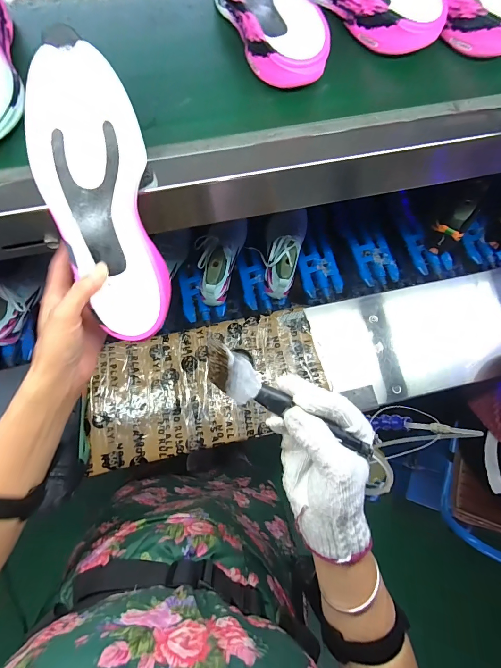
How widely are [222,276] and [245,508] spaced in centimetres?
43.8

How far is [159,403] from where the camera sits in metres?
0.655

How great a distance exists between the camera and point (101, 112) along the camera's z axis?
300 mm

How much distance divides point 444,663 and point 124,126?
172.5 centimetres

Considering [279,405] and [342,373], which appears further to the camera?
[342,373]

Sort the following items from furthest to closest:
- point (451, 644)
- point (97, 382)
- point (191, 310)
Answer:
point (451, 644) → point (191, 310) → point (97, 382)

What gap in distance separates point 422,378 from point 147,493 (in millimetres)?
1370

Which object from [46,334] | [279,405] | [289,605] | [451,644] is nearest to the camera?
[279,405]

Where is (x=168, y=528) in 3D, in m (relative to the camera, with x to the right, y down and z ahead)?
(-0.099, 0.234, 0.398)

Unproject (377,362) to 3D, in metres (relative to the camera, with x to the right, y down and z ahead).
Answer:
(0.466, 0.105, 1.210)

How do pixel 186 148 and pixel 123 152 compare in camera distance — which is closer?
pixel 123 152

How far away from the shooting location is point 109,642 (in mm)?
204

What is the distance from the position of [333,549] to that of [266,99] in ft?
1.572

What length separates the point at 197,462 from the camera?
1203mm

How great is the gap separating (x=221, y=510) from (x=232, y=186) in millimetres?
667

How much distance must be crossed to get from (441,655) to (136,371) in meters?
1.425

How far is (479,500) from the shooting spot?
984 mm

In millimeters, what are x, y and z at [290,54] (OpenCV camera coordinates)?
(41, -288, 341)

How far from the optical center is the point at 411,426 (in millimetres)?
530

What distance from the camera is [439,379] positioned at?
1.475 meters

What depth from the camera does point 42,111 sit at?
0.291 meters

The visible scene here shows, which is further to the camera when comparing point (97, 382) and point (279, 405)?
point (97, 382)

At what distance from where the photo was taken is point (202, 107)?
378mm
